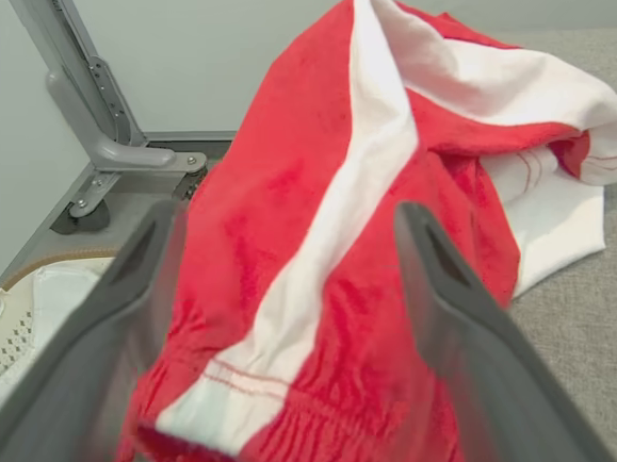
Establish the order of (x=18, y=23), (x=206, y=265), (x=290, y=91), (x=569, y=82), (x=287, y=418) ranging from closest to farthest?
(x=287, y=418) → (x=206, y=265) → (x=290, y=91) → (x=569, y=82) → (x=18, y=23)

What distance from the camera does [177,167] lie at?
90.0 cm

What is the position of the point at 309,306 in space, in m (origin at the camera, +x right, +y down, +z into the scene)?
(0.000, 0.016, 0.116)

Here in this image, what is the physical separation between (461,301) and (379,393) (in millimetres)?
37

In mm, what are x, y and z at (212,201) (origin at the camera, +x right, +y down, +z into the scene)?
(-29, -9, 158)

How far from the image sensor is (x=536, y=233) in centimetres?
23.4

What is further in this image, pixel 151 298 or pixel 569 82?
pixel 569 82

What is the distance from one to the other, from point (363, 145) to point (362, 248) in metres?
0.029

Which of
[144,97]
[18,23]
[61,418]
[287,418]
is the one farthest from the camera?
[144,97]

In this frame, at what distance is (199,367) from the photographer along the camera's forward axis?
116mm

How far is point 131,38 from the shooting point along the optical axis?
79.1 centimetres

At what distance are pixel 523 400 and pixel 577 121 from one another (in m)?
0.165

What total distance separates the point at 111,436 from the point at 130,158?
35.18 inches

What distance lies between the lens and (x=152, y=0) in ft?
2.392

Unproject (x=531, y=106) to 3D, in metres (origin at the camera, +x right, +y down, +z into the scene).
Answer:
(0.086, -0.048, 0.203)

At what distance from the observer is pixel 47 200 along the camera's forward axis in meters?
0.826

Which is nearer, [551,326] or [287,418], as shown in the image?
[287,418]

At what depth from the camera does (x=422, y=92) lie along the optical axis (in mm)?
193

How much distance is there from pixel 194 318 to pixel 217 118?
0.786 m

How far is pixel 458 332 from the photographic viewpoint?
8.0 cm

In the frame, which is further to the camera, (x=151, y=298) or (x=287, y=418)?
(x=287, y=418)

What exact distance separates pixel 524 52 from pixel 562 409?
17.4 cm

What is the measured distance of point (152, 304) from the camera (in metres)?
0.084
